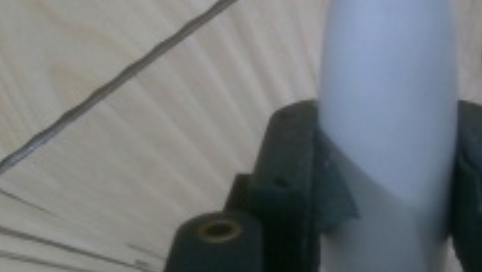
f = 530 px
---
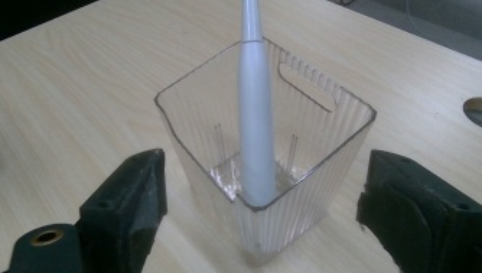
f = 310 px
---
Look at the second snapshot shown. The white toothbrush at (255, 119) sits 196 millimetres from the camera.
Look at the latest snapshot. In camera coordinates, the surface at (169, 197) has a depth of 276 millimetres.
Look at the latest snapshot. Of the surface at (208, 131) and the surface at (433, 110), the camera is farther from the surface at (433, 110).
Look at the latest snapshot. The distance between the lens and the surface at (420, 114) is 326 millimetres.
